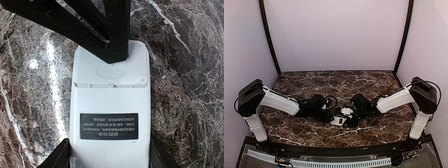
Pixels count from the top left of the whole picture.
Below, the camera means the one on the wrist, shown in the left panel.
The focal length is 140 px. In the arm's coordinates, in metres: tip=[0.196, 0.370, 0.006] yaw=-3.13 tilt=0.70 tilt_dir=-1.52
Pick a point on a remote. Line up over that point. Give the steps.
Remote: pixel (109, 98)
Spot straight below the gripper: (109, 145)
Offset right in the picture ≈ 0.000 m
Offset up in the picture ≈ 0.034 m
Picture right, in the arm's axes = (cos(yaw), sin(yaw)) = (cos(-3.13), sin(-3.13)) = (-1.000, -0.012)
Picture up, in the arm's axes = (-sin(yaw), cos(yaw)) = (0.012, -1.000)
Move = offset right × picture right + offset up × picture up = 0.000 × (-1.000, -0.012) + 0.034 × (0.012, -1.000) = (0.000, -0.034) m
New position = tip + move = (0.196, 0.370) + (0.000, -0.034) = (0.196, 0.336) m
Distance to move = √(0.000² + (-0.034)²) = 0.034 m
Lined up before the move (within 0.02 m)? 0.034 ≥ 0.02, so no
